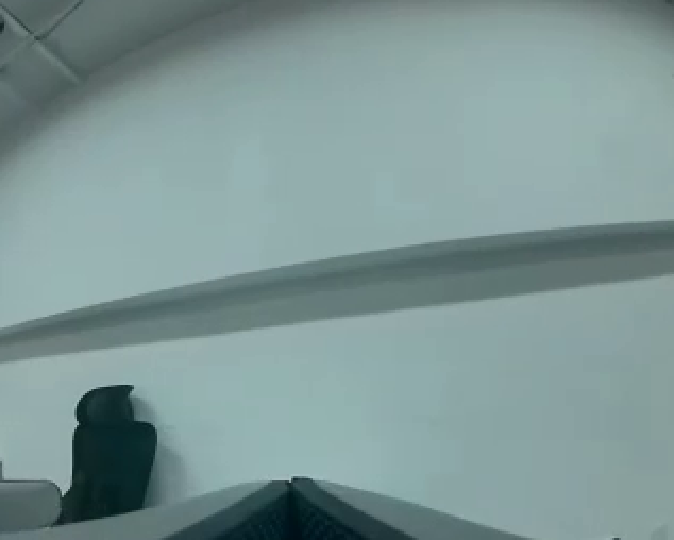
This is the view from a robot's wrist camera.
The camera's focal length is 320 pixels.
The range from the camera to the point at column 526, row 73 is 116 cm.
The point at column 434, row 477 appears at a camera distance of 87 cm.
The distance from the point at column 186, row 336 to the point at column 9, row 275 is 117 cm.
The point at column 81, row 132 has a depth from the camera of 141 cm.
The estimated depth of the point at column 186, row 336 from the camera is 112 cm.
